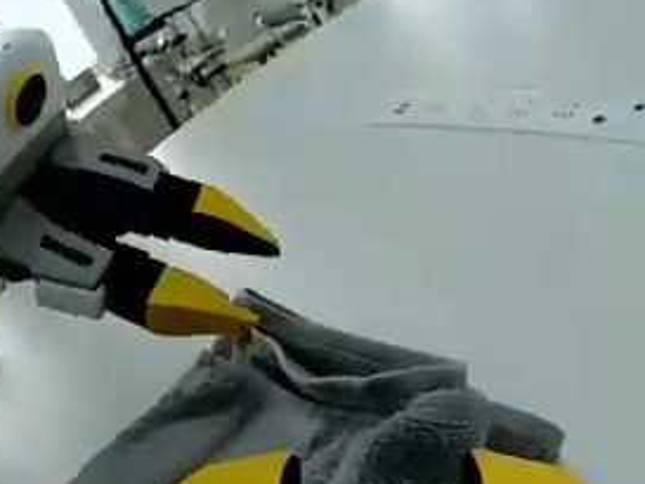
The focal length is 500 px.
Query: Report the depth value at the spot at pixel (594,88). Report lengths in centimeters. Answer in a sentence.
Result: Seen from the camera, the spot at pixel (594,88) lies at a depth of 34.6 cm.
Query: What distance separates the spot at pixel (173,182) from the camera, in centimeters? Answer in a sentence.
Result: The distance between the lens and the spot at pixel (173,182) is 23.9 cm.
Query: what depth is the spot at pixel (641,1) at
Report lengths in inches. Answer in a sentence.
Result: The spot at pixel (641,1) is at a depth of 17.0 in.
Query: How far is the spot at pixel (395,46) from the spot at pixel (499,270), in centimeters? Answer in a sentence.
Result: The distance separating the spot at pixel (395,46) and the spot at pixel (499,270) is roughly 47.3 cm.
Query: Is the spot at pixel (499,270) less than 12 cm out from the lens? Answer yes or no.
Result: no
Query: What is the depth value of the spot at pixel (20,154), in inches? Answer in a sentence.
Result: In this image, the depth of the spot at pixel (20,154) is roughly 7.2 in.
